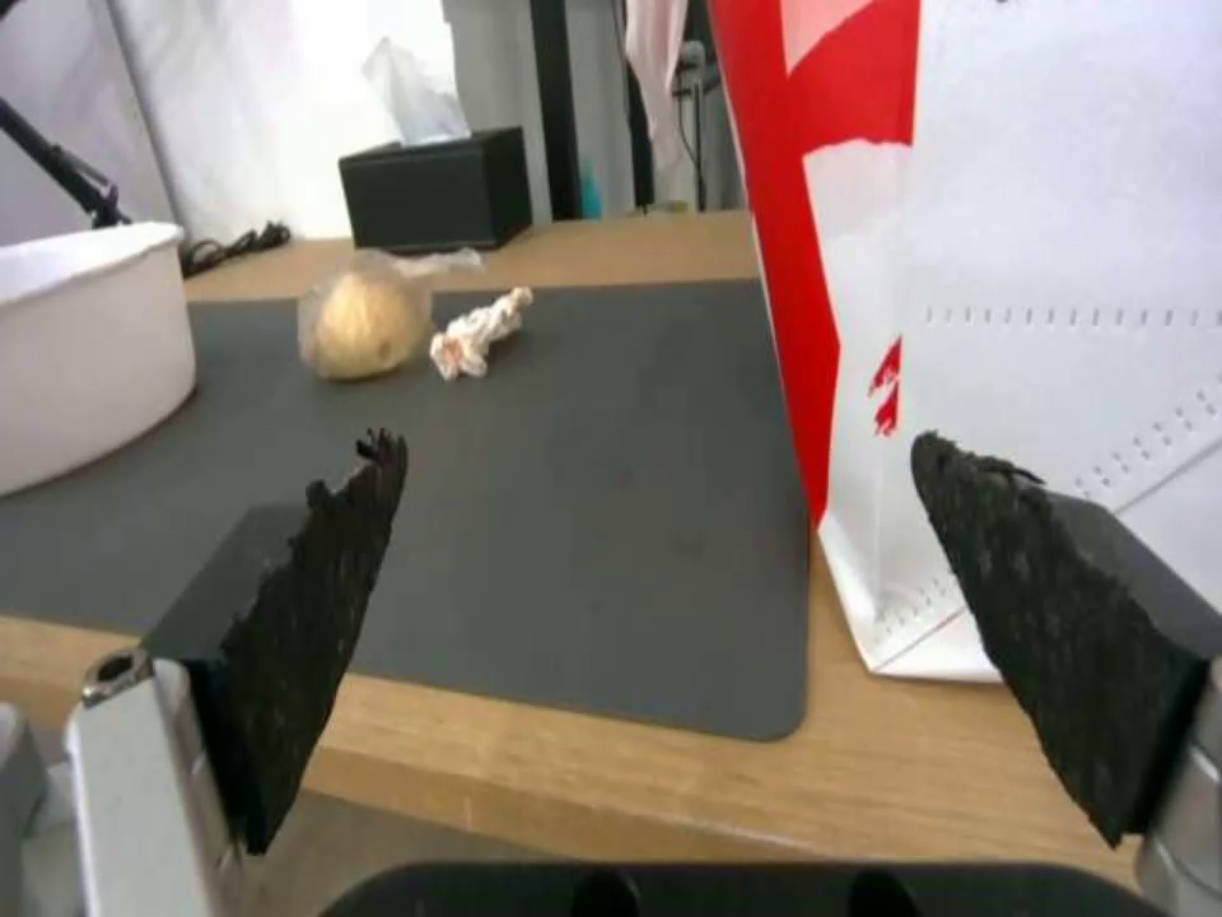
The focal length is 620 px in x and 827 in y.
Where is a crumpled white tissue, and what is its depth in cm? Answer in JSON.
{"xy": [481, 331], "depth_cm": 44.0}
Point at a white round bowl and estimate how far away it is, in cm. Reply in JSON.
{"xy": [77, 345], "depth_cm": 37.7}
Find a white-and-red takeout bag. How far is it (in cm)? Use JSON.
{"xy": [1020, 255], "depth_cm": 16.1}
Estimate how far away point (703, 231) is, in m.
0.671
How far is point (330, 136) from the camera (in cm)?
88.5
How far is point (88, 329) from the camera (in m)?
0.380
